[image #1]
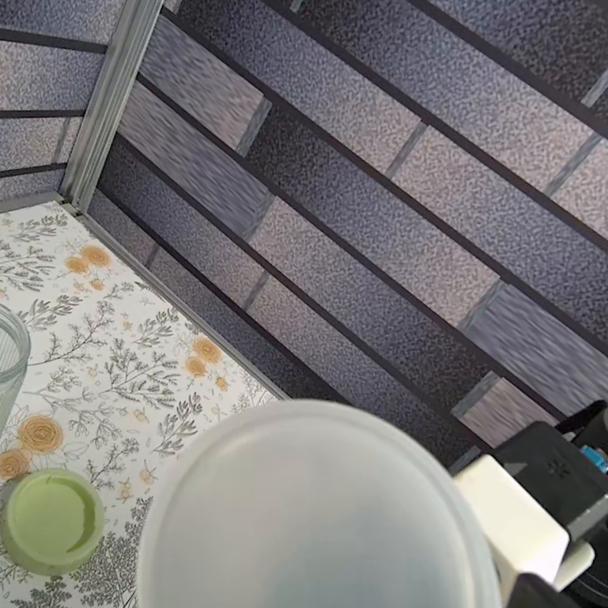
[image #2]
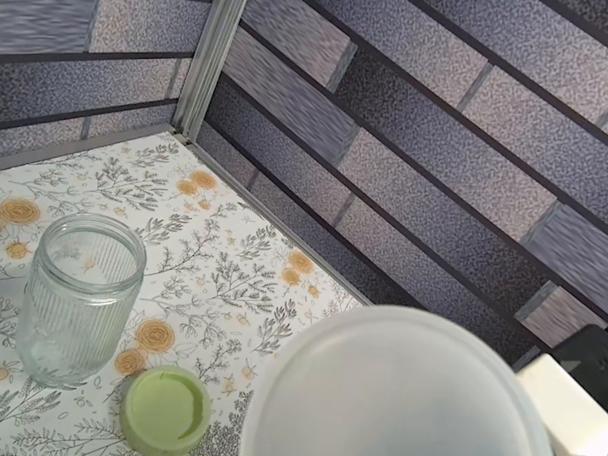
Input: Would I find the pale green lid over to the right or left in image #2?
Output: left
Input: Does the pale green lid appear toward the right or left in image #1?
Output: left
